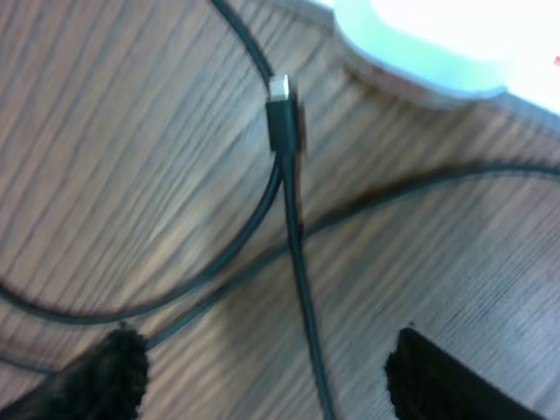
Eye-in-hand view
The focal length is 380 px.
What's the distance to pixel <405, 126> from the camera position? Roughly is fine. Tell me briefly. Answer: About 6 inches.
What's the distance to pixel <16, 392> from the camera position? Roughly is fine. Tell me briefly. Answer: About 7 inches.
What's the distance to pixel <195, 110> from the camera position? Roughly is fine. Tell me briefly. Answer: About 6 inches.
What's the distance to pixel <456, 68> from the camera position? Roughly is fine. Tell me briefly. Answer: About 4 inches.
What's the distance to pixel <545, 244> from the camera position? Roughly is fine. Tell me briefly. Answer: About 6 inches.
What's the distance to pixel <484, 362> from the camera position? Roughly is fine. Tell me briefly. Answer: About 6 inches.
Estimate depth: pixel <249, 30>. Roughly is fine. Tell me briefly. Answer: 6 inches or so.
